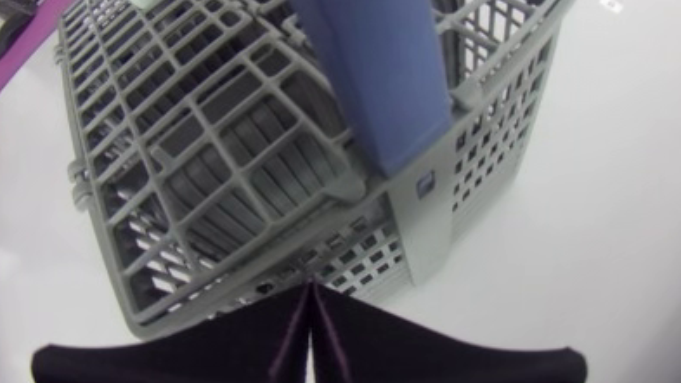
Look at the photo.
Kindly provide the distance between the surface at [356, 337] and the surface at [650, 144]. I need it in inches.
Somewhere around 8.6 in.
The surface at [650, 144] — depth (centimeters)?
17.7 cm.
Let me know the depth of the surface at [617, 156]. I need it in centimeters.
The camera is 18.1 cm from the surface at [617, 156].
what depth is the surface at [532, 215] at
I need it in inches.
Around 7.2 in.
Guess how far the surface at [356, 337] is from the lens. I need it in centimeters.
The camera is 6.2 cm from the surface at [356, 337].
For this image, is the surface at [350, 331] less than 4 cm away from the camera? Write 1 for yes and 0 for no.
0
